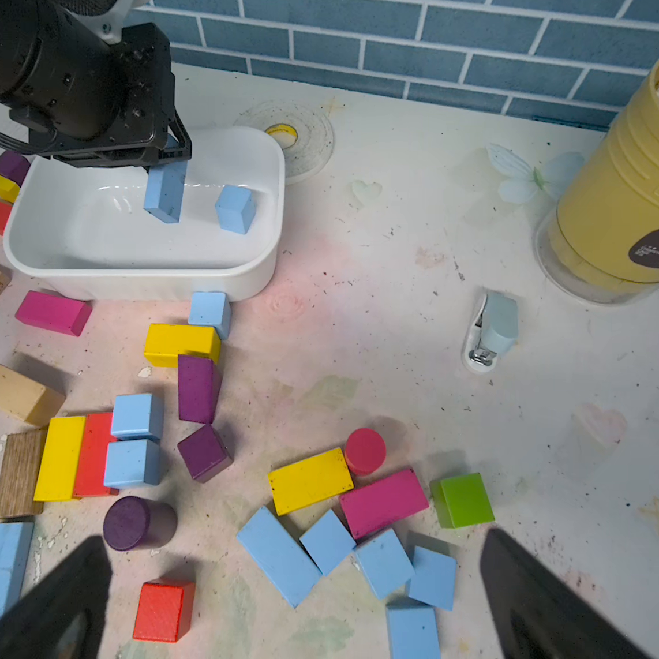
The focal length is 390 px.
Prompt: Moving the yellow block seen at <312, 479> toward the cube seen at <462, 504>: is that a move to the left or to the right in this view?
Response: Right

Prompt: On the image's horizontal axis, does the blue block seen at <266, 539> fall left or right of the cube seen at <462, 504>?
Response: Left

